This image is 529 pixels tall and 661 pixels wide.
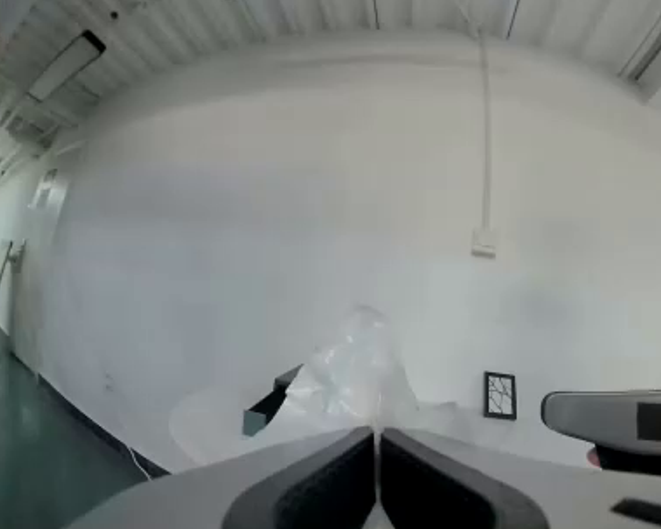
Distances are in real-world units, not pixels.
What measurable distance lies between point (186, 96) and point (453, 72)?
1502 mm

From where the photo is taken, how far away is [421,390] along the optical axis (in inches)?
30.29

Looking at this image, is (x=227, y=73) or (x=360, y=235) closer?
(x=360, y=235)

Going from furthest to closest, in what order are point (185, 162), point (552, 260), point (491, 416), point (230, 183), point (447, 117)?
point (185, 162) > point (230, 183) > point (447, 117) > point (552, 260) > point (491, 416)

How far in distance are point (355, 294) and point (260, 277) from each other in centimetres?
38.2

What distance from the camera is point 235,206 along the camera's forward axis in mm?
1133

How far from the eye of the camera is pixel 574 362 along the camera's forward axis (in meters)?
0.64

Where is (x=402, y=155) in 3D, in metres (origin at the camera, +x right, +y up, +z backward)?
(0.270, 0.433, -0.981)

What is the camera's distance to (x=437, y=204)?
2.954 feet

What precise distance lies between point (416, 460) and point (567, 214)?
3.722ft

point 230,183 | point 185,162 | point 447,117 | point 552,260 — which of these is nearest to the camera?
point 552,260

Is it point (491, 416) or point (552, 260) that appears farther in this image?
point (552, 260)

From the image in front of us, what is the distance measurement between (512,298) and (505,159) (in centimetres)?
55.4

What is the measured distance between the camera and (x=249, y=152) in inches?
46.71

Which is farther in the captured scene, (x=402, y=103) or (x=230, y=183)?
(x=230, y=183)

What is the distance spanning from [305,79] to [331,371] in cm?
148.6

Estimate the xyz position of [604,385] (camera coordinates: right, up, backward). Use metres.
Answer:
(0.987, -0.418, -0.577)

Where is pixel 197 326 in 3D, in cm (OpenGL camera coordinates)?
(-56.7, -24.6, -105.9)

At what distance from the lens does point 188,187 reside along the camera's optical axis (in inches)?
49.08

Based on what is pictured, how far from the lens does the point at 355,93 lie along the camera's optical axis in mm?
1118

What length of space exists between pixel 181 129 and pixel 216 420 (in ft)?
5.00

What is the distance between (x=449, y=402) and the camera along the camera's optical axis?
723 millimetres

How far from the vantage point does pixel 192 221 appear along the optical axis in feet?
3.89
